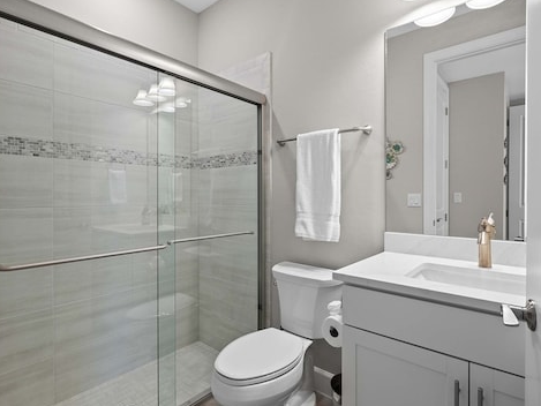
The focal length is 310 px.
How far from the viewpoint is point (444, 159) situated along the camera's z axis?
4.52 ft

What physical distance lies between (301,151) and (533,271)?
1280 mm

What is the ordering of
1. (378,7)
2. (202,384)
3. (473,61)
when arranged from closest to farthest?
(473,61) → (378,7) → (202,384)

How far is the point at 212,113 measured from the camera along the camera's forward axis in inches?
72.7

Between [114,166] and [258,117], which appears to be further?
[258,117]

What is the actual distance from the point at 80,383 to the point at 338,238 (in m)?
1.46

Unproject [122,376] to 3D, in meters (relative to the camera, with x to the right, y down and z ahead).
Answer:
(-0.74, 0.87, 1.63)

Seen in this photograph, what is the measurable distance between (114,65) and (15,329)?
1.28 meters

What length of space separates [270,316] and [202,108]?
138 centimetres

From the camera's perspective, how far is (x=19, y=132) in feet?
4.37

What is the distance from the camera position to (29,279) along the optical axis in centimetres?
147

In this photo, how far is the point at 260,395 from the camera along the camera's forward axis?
1.21 metres

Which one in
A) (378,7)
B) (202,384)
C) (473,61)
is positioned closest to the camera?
(473,61)

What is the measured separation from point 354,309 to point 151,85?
139 centimetres

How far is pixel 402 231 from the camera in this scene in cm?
150

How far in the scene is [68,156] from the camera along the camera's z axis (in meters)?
1.43

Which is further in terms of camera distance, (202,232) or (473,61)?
(202,232)

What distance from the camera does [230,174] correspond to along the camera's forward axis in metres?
1.96

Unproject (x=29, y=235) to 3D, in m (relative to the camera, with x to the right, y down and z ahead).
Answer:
(-1.03, 0.14, 1.39)

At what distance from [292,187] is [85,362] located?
1399mm

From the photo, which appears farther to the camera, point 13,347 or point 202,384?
point 202,384

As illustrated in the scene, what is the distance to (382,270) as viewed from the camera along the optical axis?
1.17 m

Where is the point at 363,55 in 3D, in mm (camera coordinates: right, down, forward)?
(493, -773, 1598)
